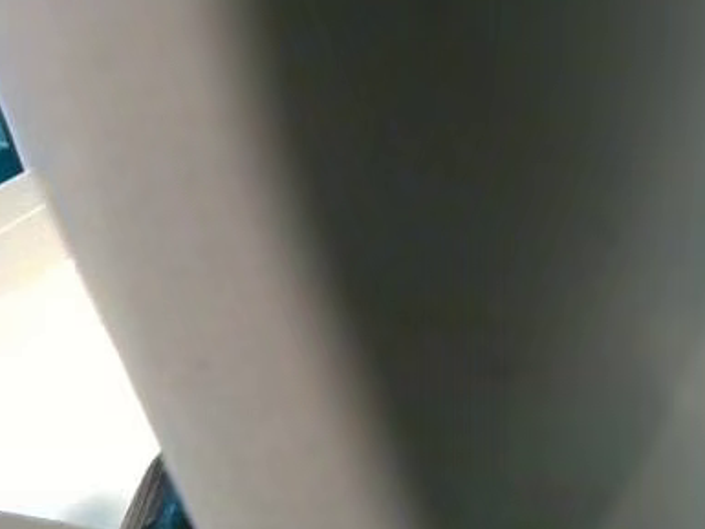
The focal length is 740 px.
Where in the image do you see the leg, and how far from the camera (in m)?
[506, 172], 0.047 m

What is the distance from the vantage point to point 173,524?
67 mm

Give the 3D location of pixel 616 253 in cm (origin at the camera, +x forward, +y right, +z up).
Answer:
(5.0, 1.8, 0.1)

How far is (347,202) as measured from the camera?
1.91 inches

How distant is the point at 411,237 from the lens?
0.049 meters

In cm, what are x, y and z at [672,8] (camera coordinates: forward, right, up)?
(4.7, 2.1, 1.7)

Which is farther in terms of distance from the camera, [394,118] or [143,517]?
[143,517]

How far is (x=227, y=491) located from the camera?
0.063 meters

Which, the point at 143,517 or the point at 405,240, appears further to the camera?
the point at 143,517

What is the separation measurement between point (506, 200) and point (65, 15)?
0.032 m

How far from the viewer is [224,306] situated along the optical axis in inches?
2.16

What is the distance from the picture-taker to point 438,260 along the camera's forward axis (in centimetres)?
4.9

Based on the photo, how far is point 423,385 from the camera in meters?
0.052

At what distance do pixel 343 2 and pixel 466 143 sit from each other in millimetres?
11

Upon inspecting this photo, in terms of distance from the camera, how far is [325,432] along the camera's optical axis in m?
0.056

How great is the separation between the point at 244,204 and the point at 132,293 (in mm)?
14

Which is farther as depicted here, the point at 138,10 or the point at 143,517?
the point at 143,517
